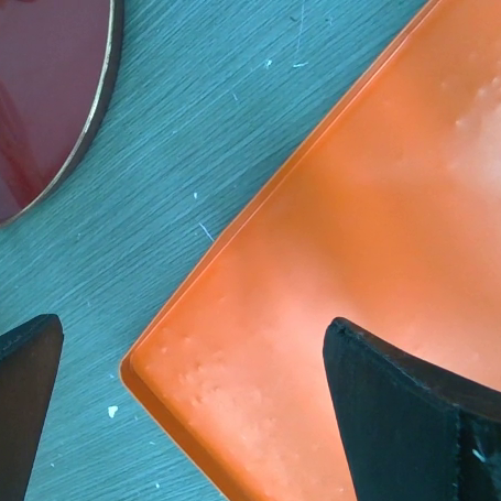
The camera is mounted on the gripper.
The orange box at pixel [458, 222] sits 17.5 centimetres from the gripper's fingertips.
Looking down the gripper's axis, the fingertips are behind the plate at pixel [33, 63] by 23.5 centimetres.
For the fingers to line up with the plate at pixel [33, 63], the hand should shift 10.9 centimetres left.
